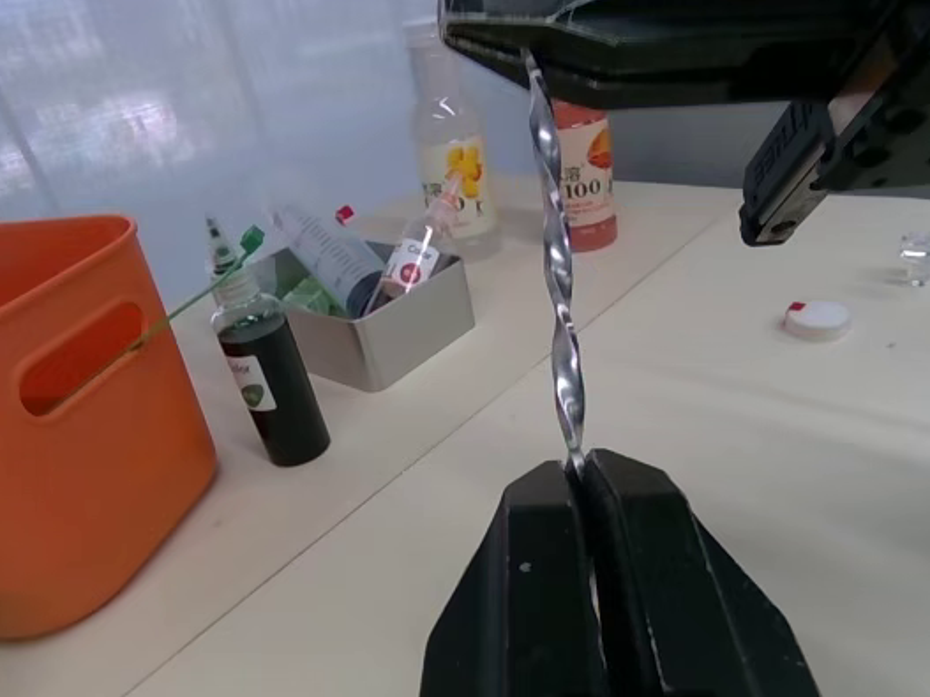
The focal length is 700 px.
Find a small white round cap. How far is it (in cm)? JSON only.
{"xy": [817, 318], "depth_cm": 43.2}
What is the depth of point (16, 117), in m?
0.646
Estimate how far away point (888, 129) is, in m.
0.116
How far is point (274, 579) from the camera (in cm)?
34.1
